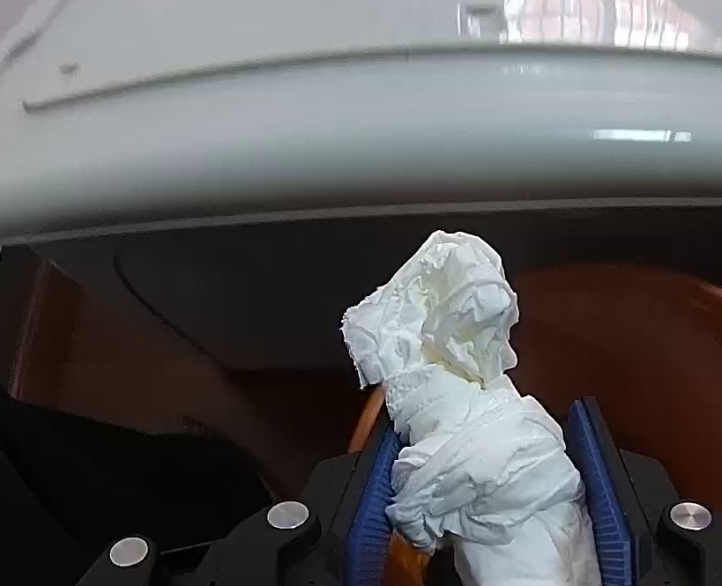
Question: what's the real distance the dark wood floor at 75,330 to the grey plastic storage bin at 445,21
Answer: 607 mm

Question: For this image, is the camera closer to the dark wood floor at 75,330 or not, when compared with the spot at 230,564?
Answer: no

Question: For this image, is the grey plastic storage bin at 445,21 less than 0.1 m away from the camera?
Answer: no

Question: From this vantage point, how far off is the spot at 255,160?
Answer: 190 mm

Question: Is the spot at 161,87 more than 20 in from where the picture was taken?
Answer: no

